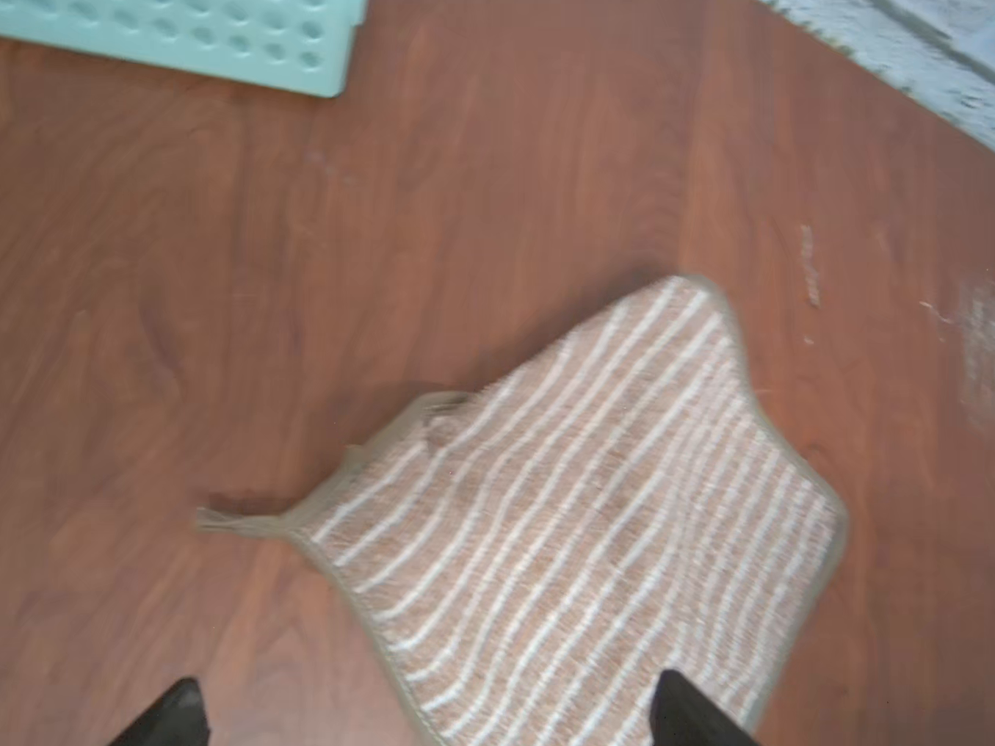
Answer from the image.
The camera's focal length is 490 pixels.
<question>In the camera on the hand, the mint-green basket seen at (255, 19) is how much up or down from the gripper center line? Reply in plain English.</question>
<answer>Jog 13.0 cm up.</answer>
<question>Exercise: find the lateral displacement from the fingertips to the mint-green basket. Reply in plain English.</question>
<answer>Just about 7.5 cm left.</answer>
